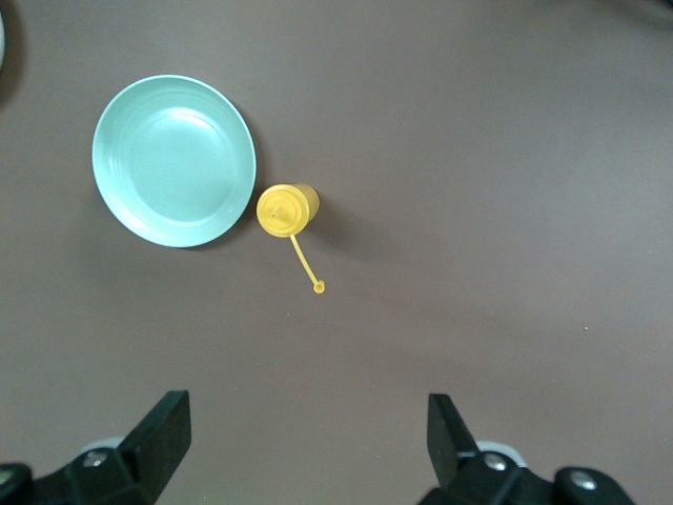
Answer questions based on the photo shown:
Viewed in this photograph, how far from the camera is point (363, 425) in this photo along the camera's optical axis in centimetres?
55.6

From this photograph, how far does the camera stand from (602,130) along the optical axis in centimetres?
47.0

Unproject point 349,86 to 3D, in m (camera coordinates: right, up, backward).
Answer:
(0.012, 0.197, -0.476)

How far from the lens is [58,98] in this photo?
1.631ft

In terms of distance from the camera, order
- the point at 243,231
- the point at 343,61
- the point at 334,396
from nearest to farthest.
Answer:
the point at 343,61 → the point at 243,231 → the point at 334,396

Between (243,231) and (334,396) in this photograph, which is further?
(334,396)

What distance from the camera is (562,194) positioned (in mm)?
486

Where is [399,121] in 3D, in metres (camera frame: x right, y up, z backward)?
(0.071, 0.157, -0.479)

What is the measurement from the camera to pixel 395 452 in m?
0.562

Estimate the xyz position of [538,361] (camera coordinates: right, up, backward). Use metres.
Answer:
(0.260, -0.139, -0.526)

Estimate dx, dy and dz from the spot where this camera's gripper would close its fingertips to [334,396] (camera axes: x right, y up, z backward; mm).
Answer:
(5, -132, -387)

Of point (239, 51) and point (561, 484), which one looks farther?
point (239, 51)

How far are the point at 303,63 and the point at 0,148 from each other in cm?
40.1

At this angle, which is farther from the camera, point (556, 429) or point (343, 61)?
point (556, 429)

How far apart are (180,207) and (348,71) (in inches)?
10.35

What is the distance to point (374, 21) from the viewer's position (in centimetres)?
46.1

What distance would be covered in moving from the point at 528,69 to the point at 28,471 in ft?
1.762

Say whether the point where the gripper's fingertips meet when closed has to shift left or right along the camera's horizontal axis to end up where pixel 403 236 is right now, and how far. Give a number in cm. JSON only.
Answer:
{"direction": "right", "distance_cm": 9.0}

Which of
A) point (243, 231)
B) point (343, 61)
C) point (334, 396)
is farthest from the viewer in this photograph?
point (334, 396)

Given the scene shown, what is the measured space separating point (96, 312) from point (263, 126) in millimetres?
339

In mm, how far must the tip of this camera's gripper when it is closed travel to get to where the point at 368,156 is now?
373

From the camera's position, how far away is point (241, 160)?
0.488 metres

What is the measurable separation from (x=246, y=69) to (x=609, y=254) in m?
0.493

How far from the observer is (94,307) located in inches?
21.52

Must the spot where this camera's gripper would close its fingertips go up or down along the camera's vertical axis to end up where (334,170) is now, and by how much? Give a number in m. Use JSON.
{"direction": "up", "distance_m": 0.161}

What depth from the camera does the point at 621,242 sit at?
49.3 centimetres

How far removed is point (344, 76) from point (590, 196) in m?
0.326
